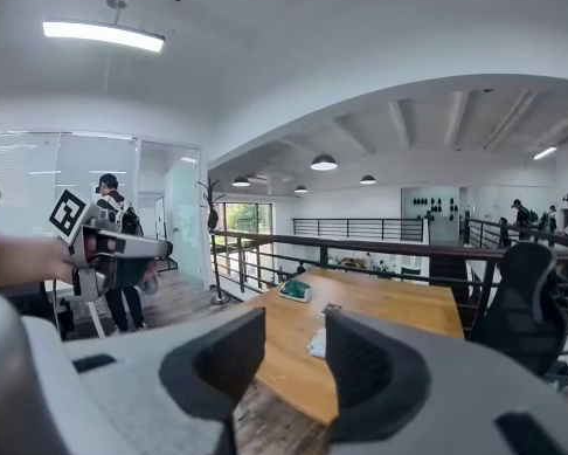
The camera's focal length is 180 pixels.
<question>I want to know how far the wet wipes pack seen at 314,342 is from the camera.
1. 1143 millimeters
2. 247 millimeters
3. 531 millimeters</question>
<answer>3</answer>
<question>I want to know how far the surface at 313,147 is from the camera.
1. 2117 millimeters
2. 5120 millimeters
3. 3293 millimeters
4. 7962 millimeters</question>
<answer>2</answer>
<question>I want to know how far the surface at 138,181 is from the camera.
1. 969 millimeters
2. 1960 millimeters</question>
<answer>2</answer>
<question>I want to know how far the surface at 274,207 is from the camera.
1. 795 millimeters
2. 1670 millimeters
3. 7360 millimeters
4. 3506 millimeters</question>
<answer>3</answer>
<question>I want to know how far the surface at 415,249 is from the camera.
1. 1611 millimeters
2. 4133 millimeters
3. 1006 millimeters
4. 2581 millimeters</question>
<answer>3</answer>
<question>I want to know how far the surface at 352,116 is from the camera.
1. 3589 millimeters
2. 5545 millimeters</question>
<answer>1</answer>
